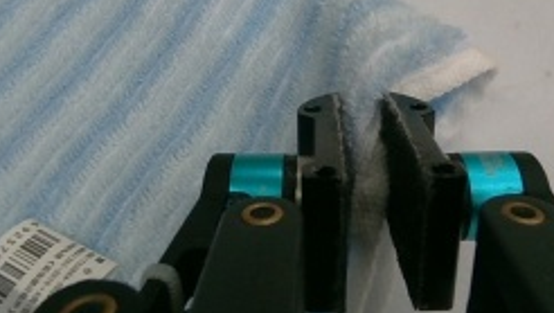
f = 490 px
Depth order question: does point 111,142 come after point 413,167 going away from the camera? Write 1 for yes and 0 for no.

1

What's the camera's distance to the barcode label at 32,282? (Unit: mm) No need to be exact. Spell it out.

ninety-seven millimetres

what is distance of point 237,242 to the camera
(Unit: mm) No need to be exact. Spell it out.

sixty-two millimetres

